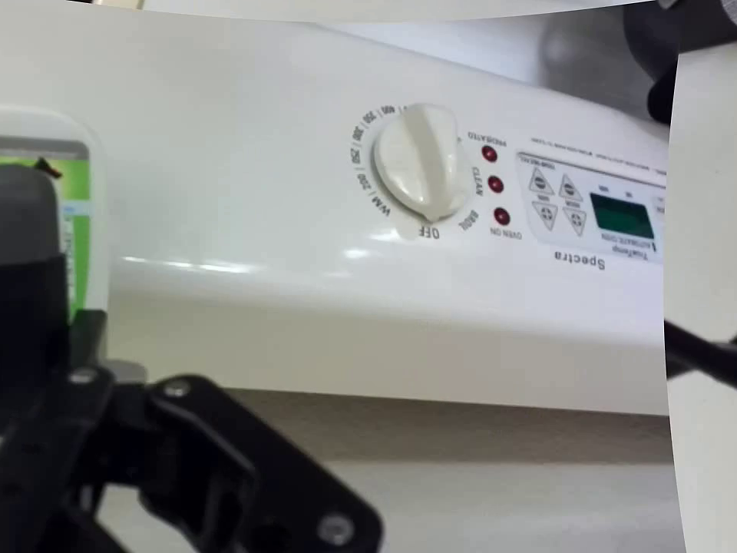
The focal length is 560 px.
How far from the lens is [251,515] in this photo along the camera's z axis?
8.6 centimetres

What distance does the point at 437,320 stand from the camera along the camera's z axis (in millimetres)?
212

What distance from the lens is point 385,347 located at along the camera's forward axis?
0.703 ft

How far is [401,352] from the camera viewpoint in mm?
216

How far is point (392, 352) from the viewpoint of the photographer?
0.709 ft

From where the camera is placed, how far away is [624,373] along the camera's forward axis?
23.8 centimetres
